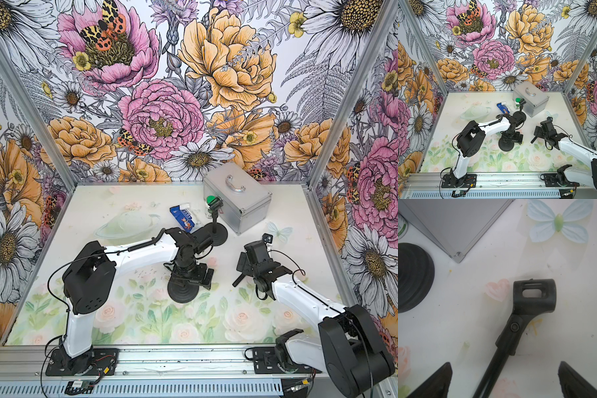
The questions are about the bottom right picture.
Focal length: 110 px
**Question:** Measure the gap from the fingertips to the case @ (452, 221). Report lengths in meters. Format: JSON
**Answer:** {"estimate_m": 0.171}

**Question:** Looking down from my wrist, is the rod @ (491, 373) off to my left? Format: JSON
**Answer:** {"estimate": true}

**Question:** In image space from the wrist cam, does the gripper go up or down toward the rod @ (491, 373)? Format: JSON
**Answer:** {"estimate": "down"}

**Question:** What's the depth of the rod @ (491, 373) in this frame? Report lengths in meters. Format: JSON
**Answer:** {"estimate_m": 0.126}

